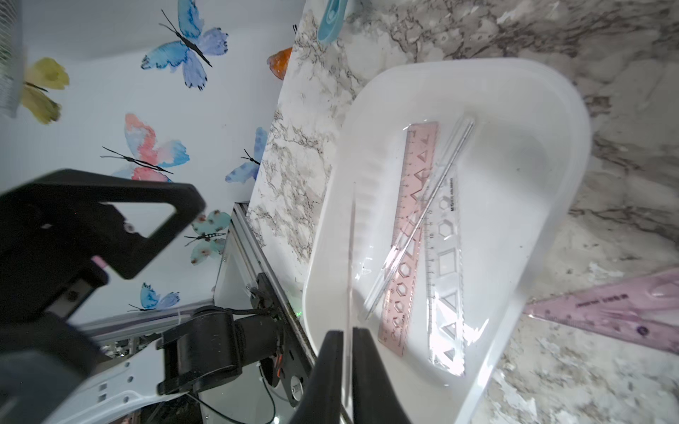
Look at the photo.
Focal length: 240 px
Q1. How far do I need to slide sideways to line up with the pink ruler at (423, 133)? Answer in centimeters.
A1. right: 7.4 centimeters

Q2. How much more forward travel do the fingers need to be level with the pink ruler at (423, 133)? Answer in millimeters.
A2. 165 millimeters

